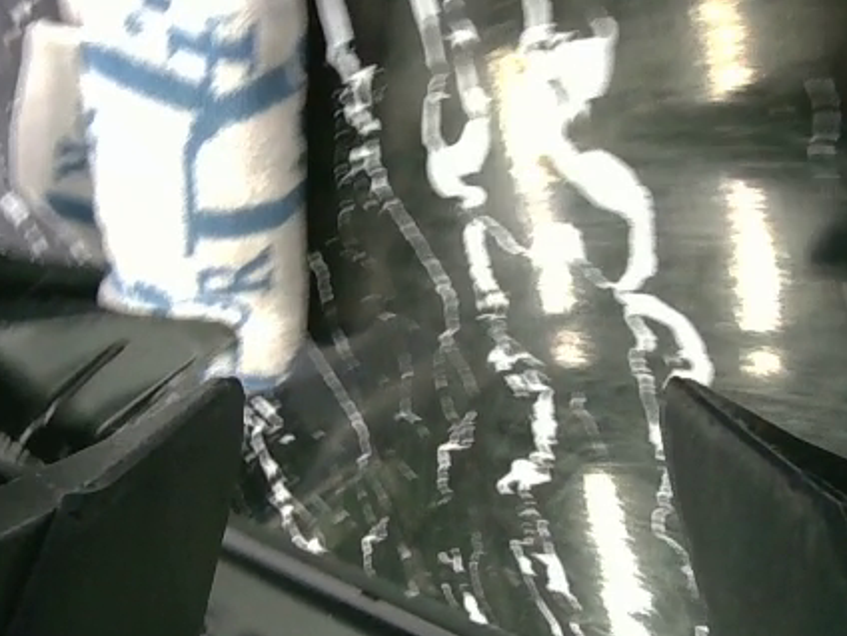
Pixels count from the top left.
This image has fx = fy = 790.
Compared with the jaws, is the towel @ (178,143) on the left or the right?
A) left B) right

A

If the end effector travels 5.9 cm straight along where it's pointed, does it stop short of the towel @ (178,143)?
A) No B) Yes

B

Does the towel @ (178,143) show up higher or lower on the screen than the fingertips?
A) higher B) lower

A

